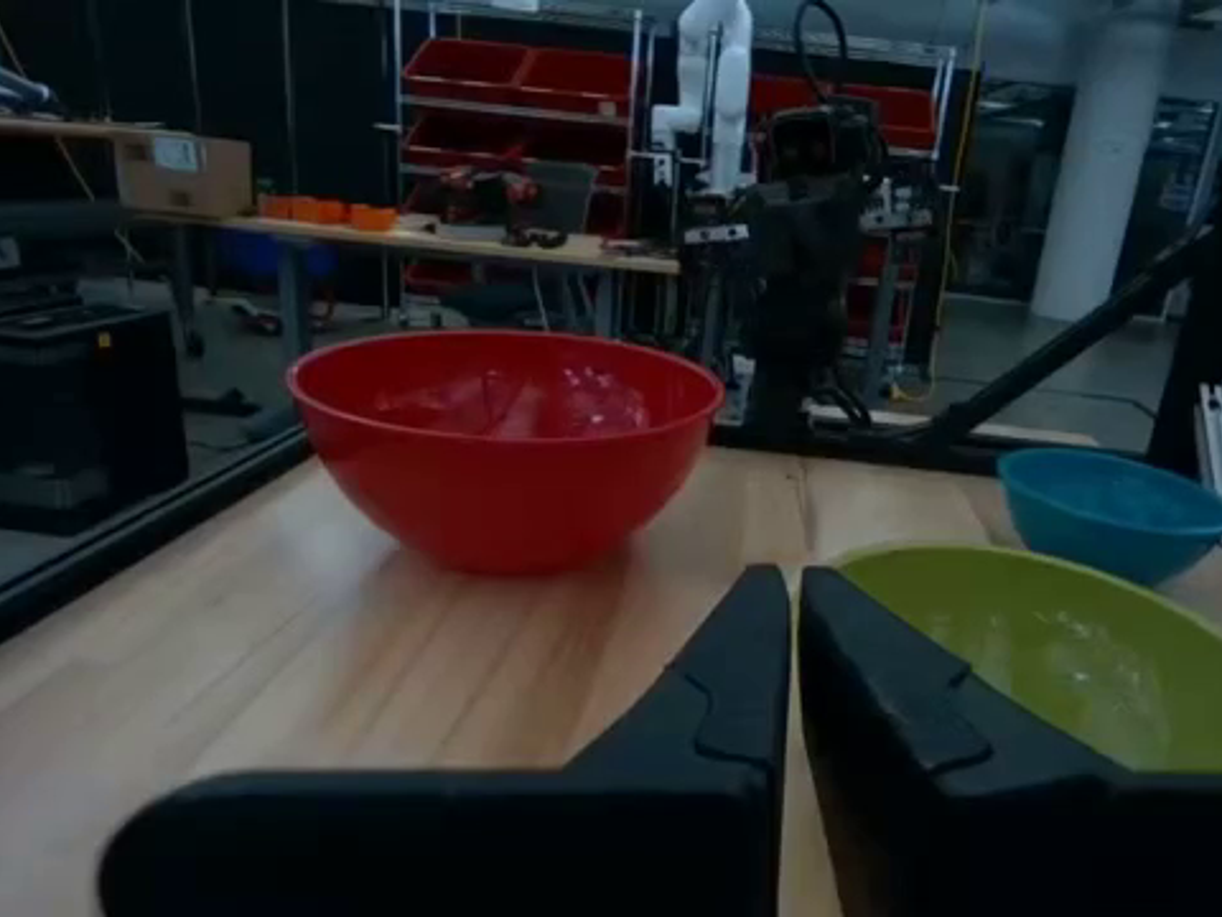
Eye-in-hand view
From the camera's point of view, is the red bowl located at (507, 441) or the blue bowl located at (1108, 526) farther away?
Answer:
the blue bowl
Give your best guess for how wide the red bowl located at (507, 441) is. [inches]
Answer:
~8.0 inches
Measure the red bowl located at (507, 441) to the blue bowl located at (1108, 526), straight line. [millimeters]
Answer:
~359 millimeters
